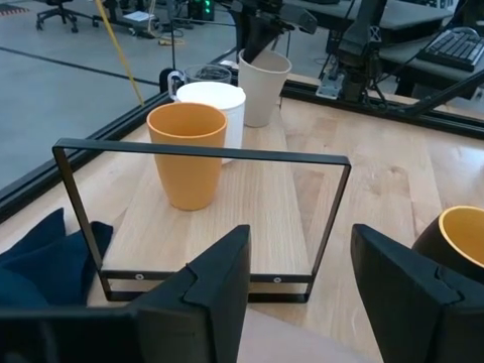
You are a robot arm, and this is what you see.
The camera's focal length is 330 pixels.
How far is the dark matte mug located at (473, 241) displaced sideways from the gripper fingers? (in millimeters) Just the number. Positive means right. 200
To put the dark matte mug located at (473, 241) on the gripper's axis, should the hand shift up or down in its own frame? down
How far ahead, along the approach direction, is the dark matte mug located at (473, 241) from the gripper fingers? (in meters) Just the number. 0.203
